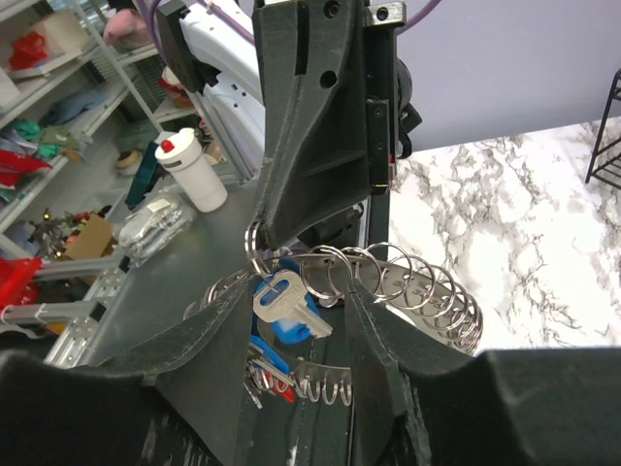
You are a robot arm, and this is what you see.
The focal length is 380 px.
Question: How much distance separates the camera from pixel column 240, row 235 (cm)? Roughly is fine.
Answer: approx. 76 centimeters

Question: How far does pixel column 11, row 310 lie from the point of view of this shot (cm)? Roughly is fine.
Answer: approx. 80 centimeters

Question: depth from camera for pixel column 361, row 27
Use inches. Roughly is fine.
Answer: approx. 7 inches

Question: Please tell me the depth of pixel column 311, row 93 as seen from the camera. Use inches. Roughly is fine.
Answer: approx. 7 inches

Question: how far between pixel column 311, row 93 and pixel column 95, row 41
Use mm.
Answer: approx. 2657 millimeters

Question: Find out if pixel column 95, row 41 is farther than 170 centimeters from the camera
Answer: yes

